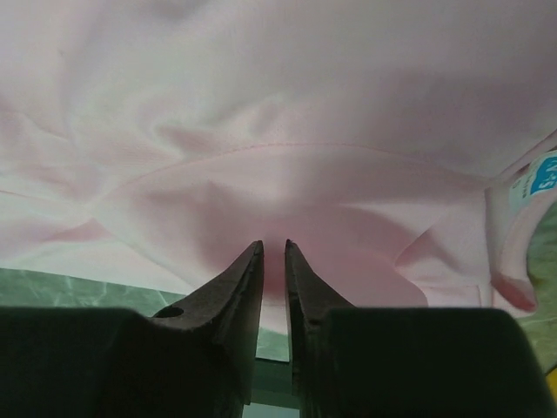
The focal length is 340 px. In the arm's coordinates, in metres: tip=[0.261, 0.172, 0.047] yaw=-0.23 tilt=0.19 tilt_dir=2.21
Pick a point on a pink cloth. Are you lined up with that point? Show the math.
Pink cloth: at (177, 132)
Where the gripper would land: (282, 210)
Offset right in the image ~ -0.046 m
Offset up in the image ~ 0.039 m
Image right, in the arm's axes = (cos(yaw), sin(yaw)) = (cos(-0.23), sin(-0.23)) = (0.974, -0.228)
Image up, in the arm's axes = (-sin(yaw), cos(yaw)) = (0.228, 0.974)
Move = offset right * image right + offset up * image up = -0.046 * (0.974, -0.228) + 0.039 * (0.228, 0.974) = (-0.036, 0.048) m
Target = tip + move = (0.261, 0.172) + (-0.036, 0.048) = (0.225, 0.220) m
Length of the move = sqrt((-0.036)**2 + 0.048**2) = 0.060 m
Lined up (within 0.02 m)? 0.060 >= 0.02, so no
